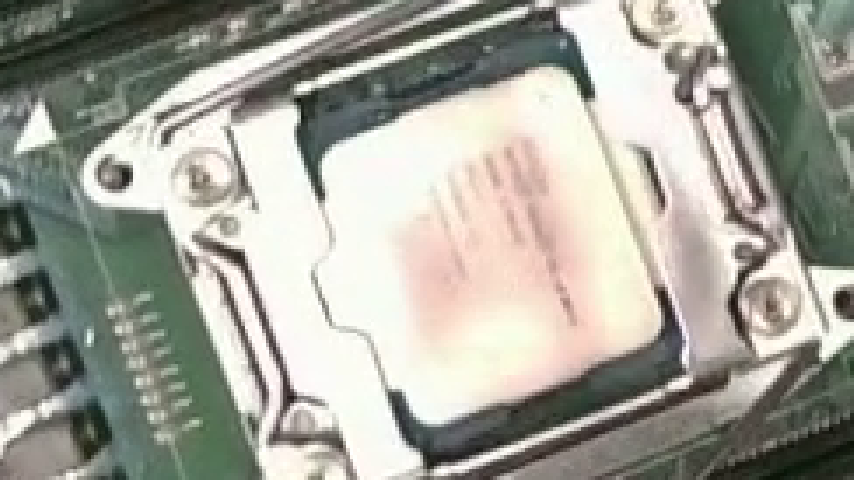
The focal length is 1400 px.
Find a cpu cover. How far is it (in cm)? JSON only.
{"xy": [274, 250], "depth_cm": 19.6}
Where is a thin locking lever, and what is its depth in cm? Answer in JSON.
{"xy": [705, 467], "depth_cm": 20.5}
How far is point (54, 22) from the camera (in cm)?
19.9
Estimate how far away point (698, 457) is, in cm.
20.5
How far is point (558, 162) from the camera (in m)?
0.197
